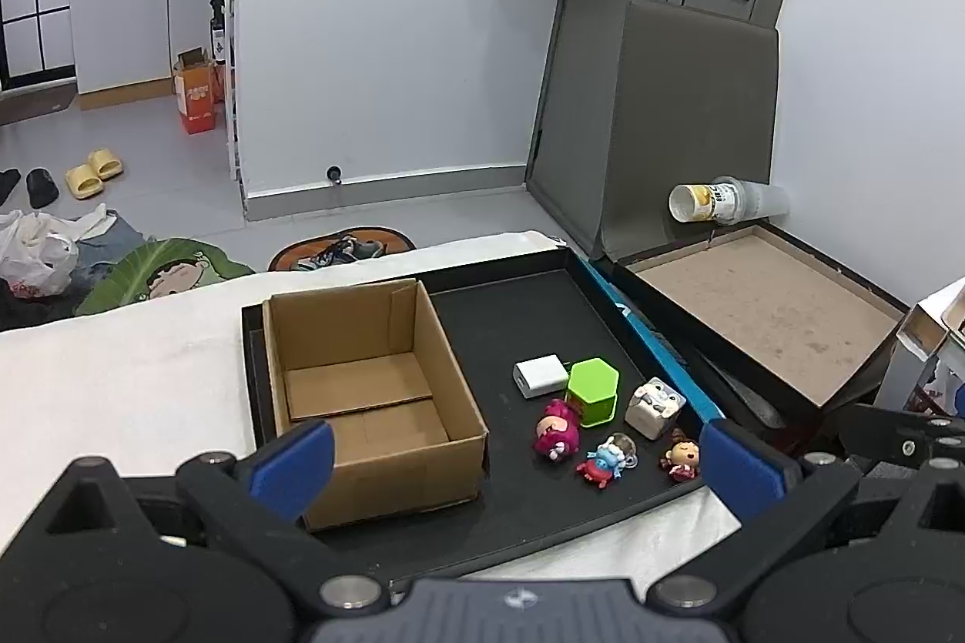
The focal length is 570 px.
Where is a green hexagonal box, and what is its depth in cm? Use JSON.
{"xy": [591, 380], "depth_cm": 55.0}
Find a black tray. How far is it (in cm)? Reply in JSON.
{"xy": [510, 310], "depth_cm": 68.9}
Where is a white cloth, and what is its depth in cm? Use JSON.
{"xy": [142, 386], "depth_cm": 50.7}
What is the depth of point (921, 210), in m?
0.787
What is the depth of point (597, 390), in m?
0.543
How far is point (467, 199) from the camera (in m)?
1.837
